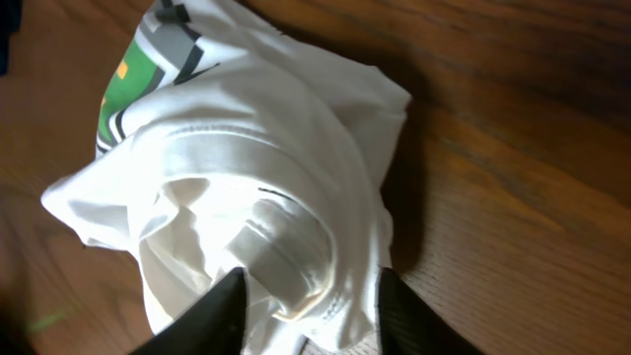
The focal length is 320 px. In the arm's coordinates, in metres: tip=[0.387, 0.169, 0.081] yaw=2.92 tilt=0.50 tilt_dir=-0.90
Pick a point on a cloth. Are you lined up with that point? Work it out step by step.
Cloth: pixel (250, 122)
Where the gripper would land: (329, 273)
Offset right in the picture ≈ -0.031 m
Offset up in the picture ≈ 0.051 m
Picture right, in the arm's axes = (cos(yaw), sin(yaw)) = (cos(2.92), sin(2.92)) = (-0.976, 0.220)
Picture up, in the arm's axes = (-sin(yaw), cos(yaw)) = (-0.220, -0.976)
Move = offset right × picture right + offset up × picture up = -0.031 × (-0.976, 0.220) + 0.051 × (-0.220, -0.976) = (0.019, -0.057) m
New position = tip + move = (0.387, 0.169) + (0.019, -0.057) = (0.406, 0.112) m
Length of the move = √(0.019² + (-0.057)²) = 0.060 m
Lined up (within 0.02 m)? 0.060 ≥ 0.02, so no
